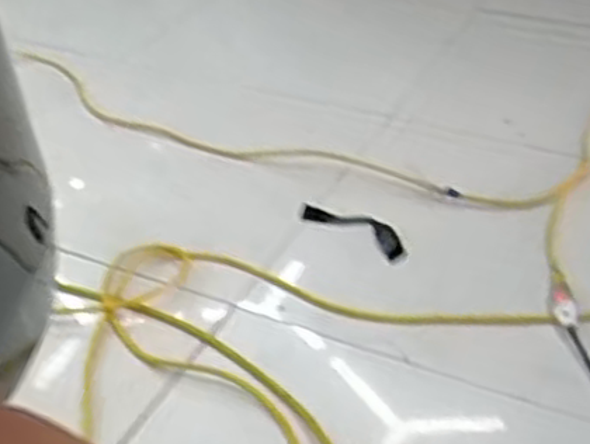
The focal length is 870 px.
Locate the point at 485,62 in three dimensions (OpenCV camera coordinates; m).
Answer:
(0.433, -0.364, 1.996)

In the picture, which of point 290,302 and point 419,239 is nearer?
point 290,302

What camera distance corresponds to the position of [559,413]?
100.0 centimetres

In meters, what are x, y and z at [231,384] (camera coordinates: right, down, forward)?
(-0.076, 0.191, 1.023)

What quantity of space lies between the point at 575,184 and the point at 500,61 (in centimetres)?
69.2

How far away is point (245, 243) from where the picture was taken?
125.3 centimetres

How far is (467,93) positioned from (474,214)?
0.71 m

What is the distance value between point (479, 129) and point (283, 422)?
800 millimetres

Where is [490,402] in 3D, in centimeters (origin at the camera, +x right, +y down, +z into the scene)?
(22.5, 20.8, 101.7)

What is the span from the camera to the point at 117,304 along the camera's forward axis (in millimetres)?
1125

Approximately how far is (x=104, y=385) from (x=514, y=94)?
4.190 feet

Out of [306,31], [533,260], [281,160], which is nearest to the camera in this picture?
[533,260]

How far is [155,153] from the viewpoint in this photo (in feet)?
4.75

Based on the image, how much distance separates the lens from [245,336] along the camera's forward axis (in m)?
1.08

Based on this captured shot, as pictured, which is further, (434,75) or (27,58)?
(434,75)

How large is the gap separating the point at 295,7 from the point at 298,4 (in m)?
0.01

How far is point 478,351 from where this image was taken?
42.76 inches

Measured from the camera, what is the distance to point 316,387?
1014mm

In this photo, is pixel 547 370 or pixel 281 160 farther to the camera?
pixel 281 160

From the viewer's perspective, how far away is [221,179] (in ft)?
4.61

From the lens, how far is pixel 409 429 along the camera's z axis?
3.167 ft

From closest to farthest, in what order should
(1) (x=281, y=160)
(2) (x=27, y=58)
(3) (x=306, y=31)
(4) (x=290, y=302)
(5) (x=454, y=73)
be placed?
1. (4) (x=290, y=302)
2. (1) (x=281, y=160)
3. (2) (x=27, y=58)
4. (5) (x=454, y=73)
5. (3) (x=306, y=31)

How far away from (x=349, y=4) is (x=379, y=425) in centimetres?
141.9
